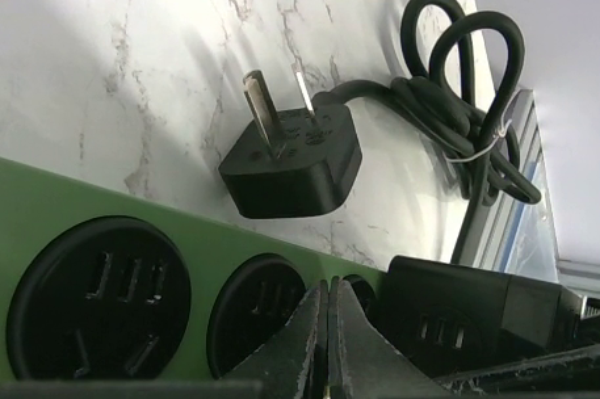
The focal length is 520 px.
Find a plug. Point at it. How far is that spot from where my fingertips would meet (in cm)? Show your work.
Where the fingertips would meet: pixel (327, 289), depth ≈ 14.9 cm
Plug: pixel (292, 164), depth ≈ 13.9 cm
Forward = object depth - fingertip depth = 13.9 - 14.9 = -1.0 cm
Right of the fingertips ≈ -0.9 cm
Down from the fingertips ≈ -3.5 cm
Straight-line distance = √(forward² + right² + down²) = √((-1.0)² + (-0.9)² + (-3.5)²) = 3.7 cm
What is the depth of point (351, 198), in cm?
22.0
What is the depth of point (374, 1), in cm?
21.7
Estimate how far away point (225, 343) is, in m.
0.12
